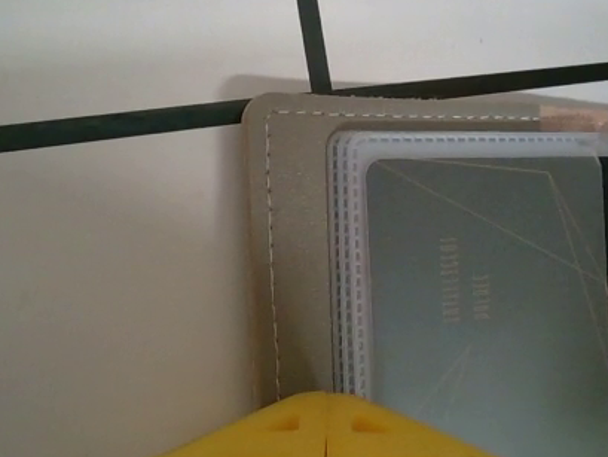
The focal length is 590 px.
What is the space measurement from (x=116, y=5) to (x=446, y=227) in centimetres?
6.5

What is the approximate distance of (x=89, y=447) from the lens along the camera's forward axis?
3.59 inches

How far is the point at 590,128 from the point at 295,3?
67 millimetres

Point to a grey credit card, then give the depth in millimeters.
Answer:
[485, 280], 102 millimeters

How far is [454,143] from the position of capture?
101 mm

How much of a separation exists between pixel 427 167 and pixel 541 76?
41 mm

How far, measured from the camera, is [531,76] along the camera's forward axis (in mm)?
119

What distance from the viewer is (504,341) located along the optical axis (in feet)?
0.338

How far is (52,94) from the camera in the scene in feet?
0.292

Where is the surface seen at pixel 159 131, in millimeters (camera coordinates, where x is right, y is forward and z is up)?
(-23, 94, 16)

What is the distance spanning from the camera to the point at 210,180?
97 millimetres

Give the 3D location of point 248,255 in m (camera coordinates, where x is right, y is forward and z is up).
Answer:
(-0.009, 0.099, -0.004)

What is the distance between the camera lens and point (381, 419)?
0.082 metres

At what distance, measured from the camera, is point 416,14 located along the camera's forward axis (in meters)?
0.110

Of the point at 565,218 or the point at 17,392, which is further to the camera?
the point at 565,218

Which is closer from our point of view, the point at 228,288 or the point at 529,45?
the point at 228,288

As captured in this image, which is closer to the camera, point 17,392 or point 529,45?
point 17,392

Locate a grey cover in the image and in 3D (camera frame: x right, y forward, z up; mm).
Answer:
(292, 238), at (-2, 94, -2)

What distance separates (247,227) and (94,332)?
2.9 centimetres
